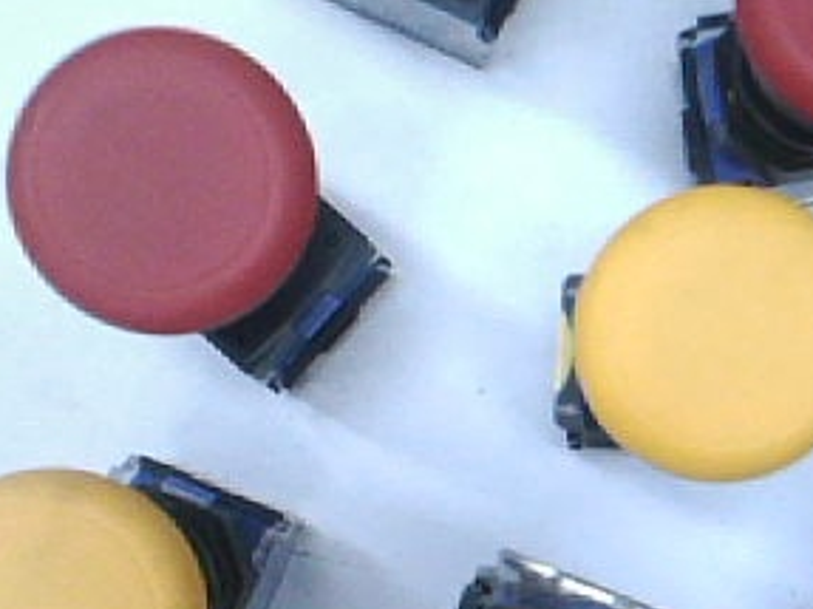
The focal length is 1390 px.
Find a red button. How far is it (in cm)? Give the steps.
Location: (165, 177)
Endpoints: (9, 181), (315, 181)
Size in pixels = 315 - 9 = 306 px
Real size ≈ 3.7 cm
Distance = focal length × real size / size in pixels = 1390 × 3.7 / 306 = 16.8 cm
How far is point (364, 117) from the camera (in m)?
0.248
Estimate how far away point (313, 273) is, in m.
0.213
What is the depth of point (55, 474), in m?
0.177
